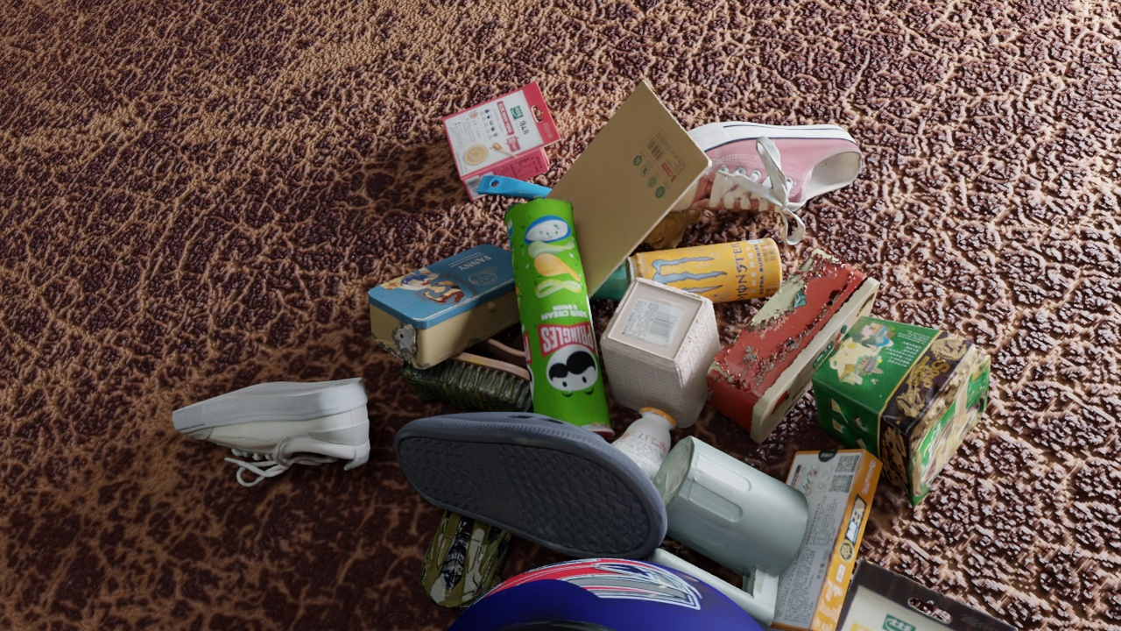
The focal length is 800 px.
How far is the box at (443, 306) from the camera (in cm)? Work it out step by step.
Opposite edges: (372, 338), (514, 282)
Physical span across the view ≈ 15.3 cm
Span in pixels = √((514 - 372)² + (338 - 282)²) = 153 px
Distance = focal length · physical span / span in pixels = 800 · 15.3 / 153 = 80.0 cm
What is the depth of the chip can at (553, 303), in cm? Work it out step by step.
Opposite edges: (534, 198), (576, 425)
Physical span across the view ≈ 21.7 cm
Span in pixels = √((576 - 534)² + (425 - 198)²) = 231 px
Distance = focal length · physical span / span in pixels = 800 · 21.7 / 231 = 75.2 cm
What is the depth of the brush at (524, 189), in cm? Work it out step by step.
Opposite edges: (476, 189), (689, 227)
Physical span across the view ≈ 23.9 cm
Span in pixels = √((689 - 476)² + (227 - 189)²) = 216 px
Distance = focal length · physical span / span in pixels = 800 · 23.9 / 216 = 88.5 cm
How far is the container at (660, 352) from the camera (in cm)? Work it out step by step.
Opposite edges: (676, 289), (636, 411)
Physical span across the view ≈ 11.8 cm
Span in pixels = √((676 - 636)² + (411 - 289)²) = 128 px
Distance = focal length · physical span / span in pixels = 800 · 11.8 / 128 = 73.8 cm
